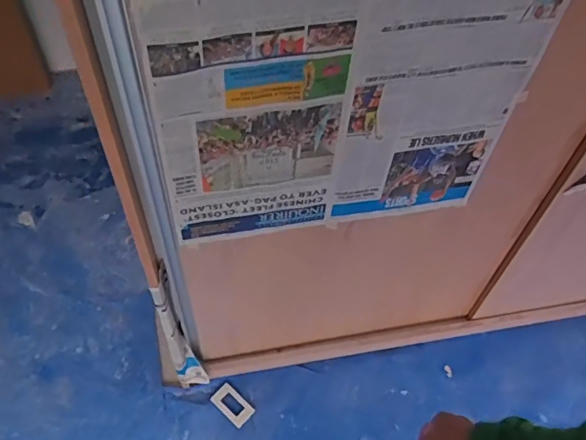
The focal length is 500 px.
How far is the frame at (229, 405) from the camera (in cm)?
149.6
